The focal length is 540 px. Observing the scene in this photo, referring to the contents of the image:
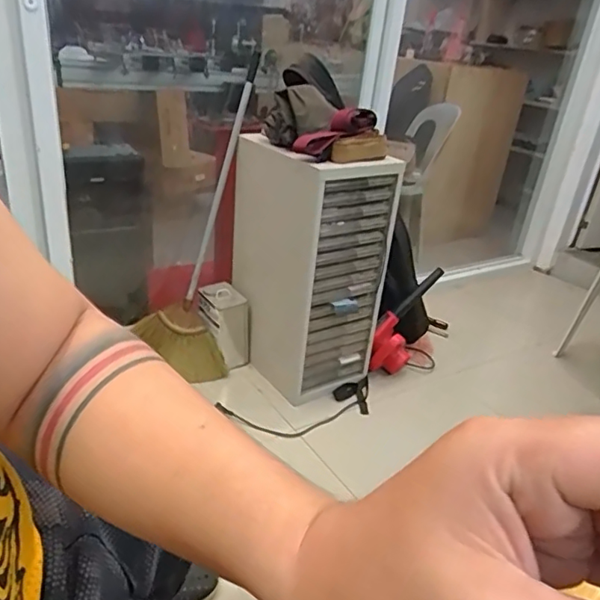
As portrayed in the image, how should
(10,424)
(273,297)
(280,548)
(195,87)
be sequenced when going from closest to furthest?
(280,548)
(10,424)
(273,297)
(195,87)

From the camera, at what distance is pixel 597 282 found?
6.251ft

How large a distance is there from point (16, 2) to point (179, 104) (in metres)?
1.559

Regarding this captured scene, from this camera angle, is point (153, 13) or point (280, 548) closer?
point (280, 548)

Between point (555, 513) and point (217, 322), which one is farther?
point (217, 322)

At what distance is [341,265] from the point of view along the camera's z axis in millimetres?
1484

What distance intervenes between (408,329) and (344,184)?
2.187 ft

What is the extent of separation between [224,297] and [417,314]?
652 millimetres

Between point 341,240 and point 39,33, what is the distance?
868 mm

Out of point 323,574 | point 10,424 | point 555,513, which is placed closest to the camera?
point 555,513

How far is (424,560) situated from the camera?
16.8 cm

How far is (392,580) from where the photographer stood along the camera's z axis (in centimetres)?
17.2

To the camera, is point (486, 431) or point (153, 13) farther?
point (153, 13)

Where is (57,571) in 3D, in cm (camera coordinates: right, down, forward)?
(-18.2, 20.3, 39.5)

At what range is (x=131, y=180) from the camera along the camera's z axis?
1.543 meters

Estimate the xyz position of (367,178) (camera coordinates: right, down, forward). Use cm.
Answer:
(17.2, -30.7, 139.2)

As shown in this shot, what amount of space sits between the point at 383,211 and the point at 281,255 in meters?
0.311

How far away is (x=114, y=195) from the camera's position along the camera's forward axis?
158.8 cm

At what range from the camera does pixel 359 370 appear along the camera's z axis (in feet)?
5.610

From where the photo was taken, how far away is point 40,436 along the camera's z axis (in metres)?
0.314

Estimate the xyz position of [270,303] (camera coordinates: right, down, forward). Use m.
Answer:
(-0.092, 0.011, 1.651)

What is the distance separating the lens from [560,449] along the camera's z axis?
16.0cm

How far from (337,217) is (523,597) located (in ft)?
4.239
